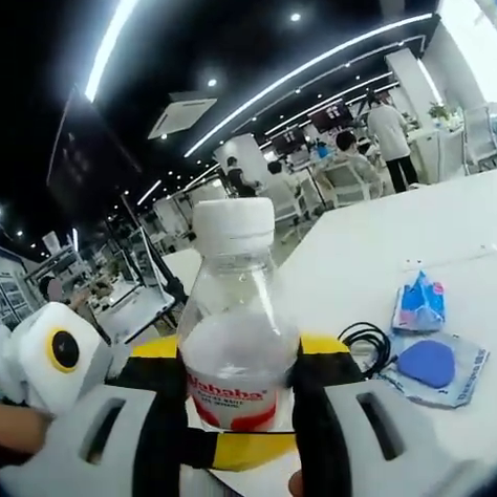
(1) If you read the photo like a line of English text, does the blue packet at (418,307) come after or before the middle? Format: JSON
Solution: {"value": "after"}
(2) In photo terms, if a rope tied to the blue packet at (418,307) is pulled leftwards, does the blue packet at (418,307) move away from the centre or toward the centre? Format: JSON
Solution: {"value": "toward the centre"}
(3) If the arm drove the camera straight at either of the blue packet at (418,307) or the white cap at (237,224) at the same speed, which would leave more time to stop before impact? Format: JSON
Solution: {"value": "the blue packet"}
